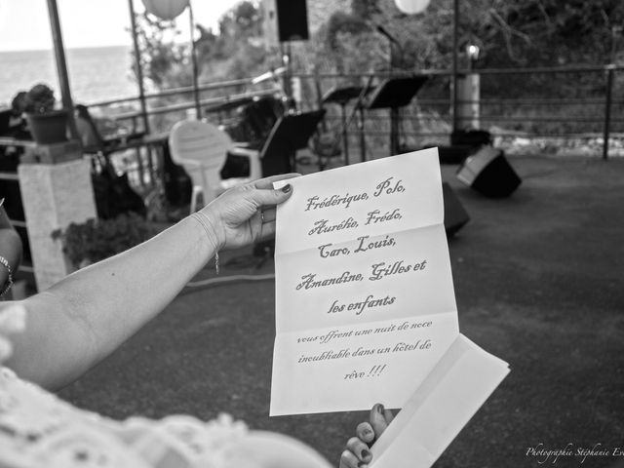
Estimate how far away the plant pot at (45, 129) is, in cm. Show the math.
Edges: (28, 127), (67, 127)
Real size ≈ 24.5 cm
Size in the image = 67 − 28 = 39 px
Focal length ≈ 670 px
Depth = focal length × real size / size in the image = 670 × 24.5 / 39 = 420.9 cm
